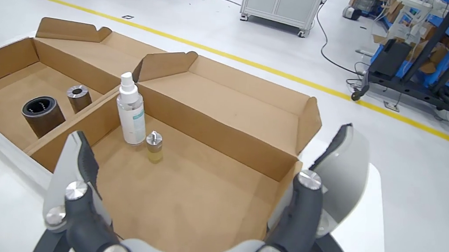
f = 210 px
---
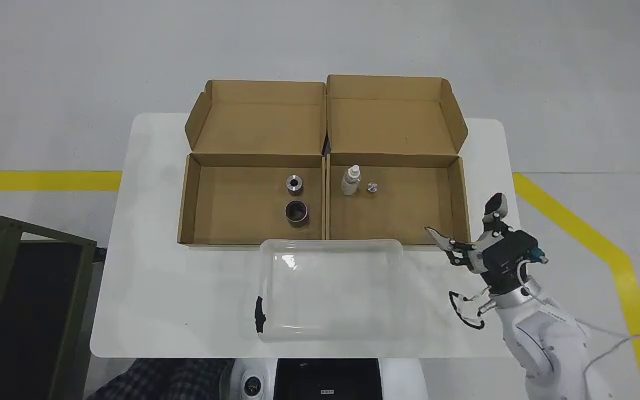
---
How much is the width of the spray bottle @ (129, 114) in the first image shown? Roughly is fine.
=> 4 cm.
